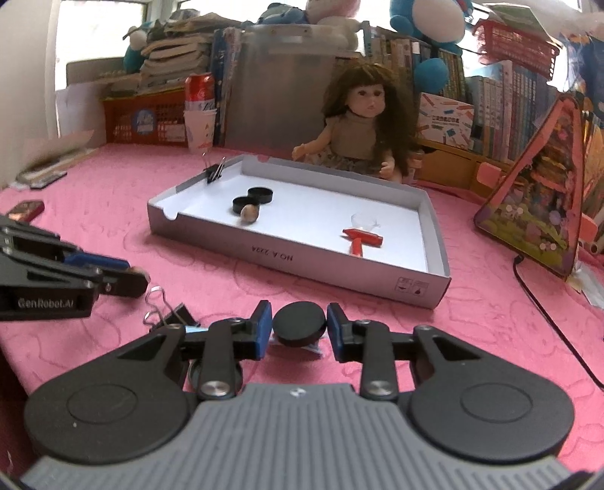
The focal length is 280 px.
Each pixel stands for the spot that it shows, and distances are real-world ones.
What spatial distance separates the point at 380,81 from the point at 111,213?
0.449 meters

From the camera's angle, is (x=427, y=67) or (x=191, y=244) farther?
(x=427, y=67)

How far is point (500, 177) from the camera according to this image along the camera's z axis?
34.9cm

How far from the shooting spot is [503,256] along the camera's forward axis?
0.309 m

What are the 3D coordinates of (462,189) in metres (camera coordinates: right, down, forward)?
(0.331, -0.103, 0.494)

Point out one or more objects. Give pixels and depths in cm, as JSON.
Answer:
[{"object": "black lid", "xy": [299, 324], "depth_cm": 15.0}]

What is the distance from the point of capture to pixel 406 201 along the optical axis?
398 mm

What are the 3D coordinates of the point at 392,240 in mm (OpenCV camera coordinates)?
(109, 0, 312)

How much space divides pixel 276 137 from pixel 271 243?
0.411 m

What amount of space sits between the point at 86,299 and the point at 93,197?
33.1cm

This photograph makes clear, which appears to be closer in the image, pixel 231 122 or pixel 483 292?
pixel 483 292

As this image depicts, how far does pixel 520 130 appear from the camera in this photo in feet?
1.407

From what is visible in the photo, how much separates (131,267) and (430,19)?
0.673 meters

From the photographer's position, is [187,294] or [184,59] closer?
[187,294]

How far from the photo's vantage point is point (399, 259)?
0.279 m

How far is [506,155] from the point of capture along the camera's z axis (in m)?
0.461

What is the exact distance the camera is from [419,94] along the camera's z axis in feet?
1.523

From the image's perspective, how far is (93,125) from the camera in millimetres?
626
